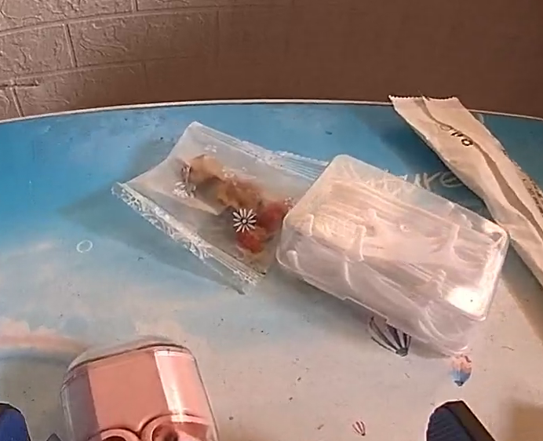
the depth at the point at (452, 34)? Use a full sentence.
The point at (452, 34) sits 61 cm from the camera.
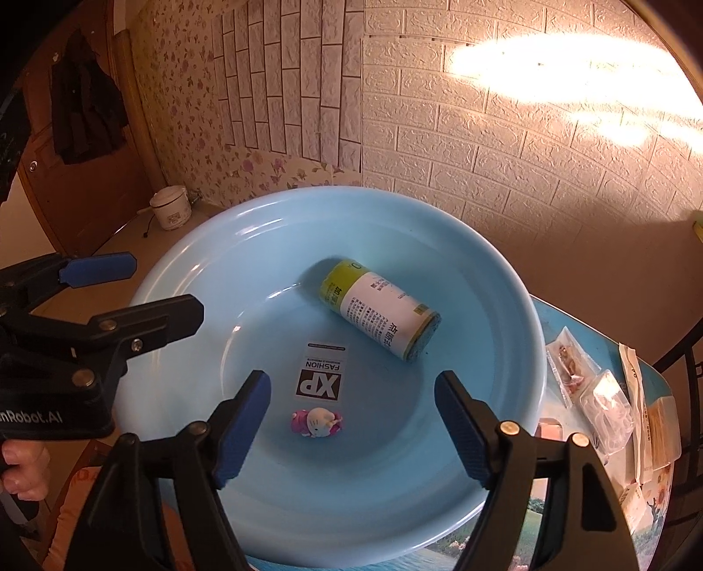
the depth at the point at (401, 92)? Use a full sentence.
The point at (401, 92) sits 48 cm from the camera.
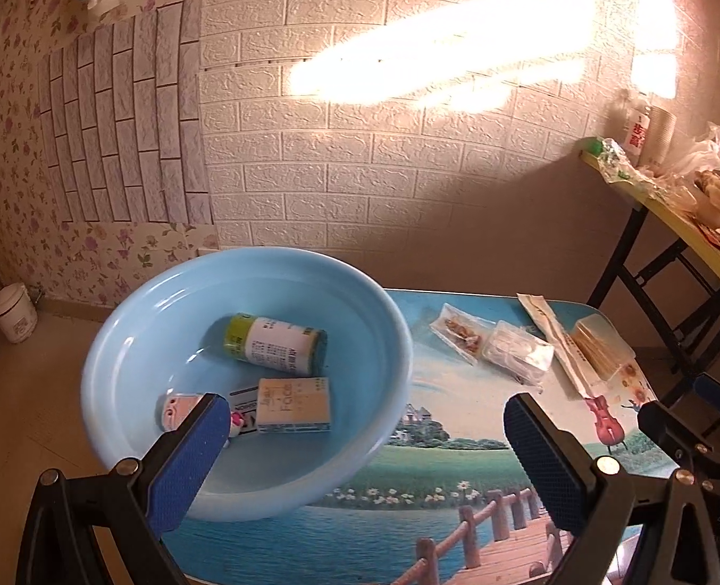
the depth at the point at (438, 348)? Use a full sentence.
The point at (438, 348) sits 36 cm from the camera.
